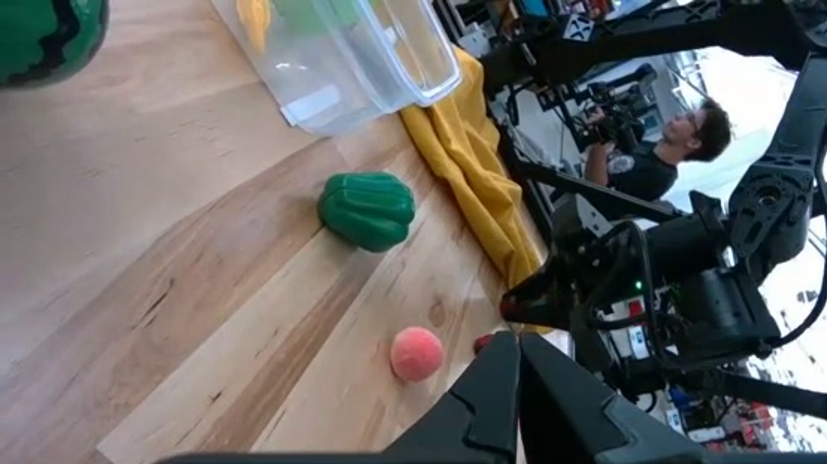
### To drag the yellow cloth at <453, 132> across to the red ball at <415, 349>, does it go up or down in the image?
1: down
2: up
1

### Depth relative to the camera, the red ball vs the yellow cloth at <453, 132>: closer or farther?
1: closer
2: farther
1

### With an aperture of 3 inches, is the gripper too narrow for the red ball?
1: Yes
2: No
2

